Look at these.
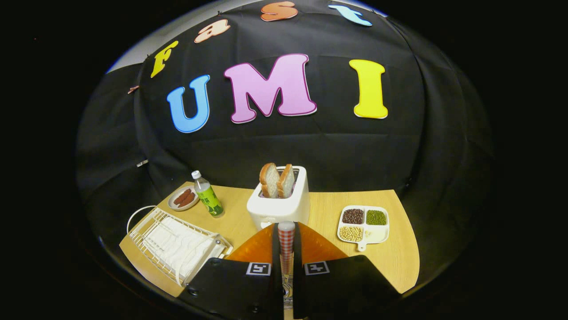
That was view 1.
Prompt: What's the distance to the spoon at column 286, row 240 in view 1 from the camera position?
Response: 10.2 centimeters

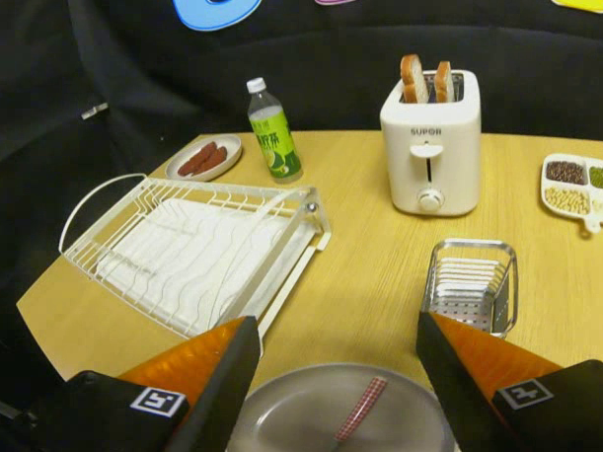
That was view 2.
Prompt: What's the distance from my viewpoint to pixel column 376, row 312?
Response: 33.6 centimeters

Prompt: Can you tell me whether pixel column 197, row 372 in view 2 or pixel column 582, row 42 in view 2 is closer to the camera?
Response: Pixel column 197, row 372 in view 2

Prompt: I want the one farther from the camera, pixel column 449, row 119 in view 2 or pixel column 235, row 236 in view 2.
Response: Pixel column 235, row 236 in view 2

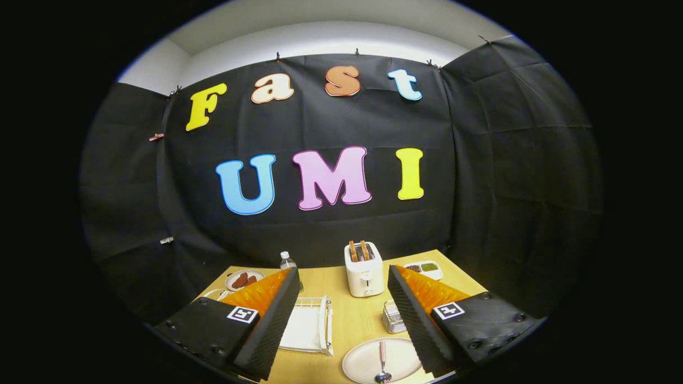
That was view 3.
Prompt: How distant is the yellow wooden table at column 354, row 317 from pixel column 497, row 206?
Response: 91.9 centimeters

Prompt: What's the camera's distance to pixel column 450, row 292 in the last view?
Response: 8.0 centimeters

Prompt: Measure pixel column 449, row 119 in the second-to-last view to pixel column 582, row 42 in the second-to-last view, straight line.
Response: 50.1 centimeters

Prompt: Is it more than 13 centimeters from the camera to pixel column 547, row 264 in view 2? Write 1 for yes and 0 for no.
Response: 1

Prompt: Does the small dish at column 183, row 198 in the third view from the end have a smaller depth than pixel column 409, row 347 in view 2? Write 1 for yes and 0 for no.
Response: 0

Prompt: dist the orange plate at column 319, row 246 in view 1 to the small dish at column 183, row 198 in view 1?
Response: 72.3 centimeters

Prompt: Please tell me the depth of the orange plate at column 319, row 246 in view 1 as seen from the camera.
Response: 9.2 centimeters

